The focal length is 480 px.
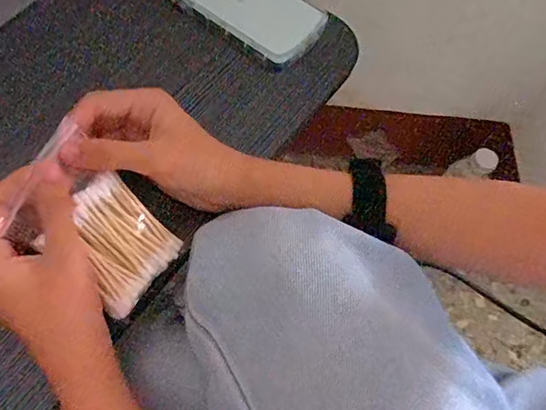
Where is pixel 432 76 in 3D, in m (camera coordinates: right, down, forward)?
(0.250, -0.202, 0.790)

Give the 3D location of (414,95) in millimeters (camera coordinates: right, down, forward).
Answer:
(231, -180, 823)

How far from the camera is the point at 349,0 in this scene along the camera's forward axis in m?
0.702

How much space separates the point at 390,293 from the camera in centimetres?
28.3

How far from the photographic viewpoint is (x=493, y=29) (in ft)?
2.326

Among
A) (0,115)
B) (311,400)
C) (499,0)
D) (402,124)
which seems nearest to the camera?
(311,400)

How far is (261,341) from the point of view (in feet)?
0.854

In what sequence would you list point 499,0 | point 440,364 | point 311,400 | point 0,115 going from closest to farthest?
point 311,400 < point 440,364 < point 0,115 < point 499,0

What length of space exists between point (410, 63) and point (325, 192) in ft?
1.748

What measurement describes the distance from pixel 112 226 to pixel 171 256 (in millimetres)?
42

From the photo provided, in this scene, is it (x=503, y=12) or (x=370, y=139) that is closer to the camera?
(x=503, y=12)

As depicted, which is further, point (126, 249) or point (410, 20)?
point (410, 20)

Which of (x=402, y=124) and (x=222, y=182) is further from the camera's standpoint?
(x=402, y=124)

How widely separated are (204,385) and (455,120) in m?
0.700

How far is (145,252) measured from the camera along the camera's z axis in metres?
0.298

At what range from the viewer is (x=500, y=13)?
68.4 cm

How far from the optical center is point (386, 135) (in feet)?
2.890

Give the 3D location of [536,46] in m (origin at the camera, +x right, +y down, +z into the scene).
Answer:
(0.372, -0.223, 0.722)

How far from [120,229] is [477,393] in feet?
0.788

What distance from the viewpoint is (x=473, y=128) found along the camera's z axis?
33.48 inches

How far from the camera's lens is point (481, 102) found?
2.687 feet

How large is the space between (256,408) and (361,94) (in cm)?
66.0

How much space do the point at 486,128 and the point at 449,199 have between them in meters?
0.586
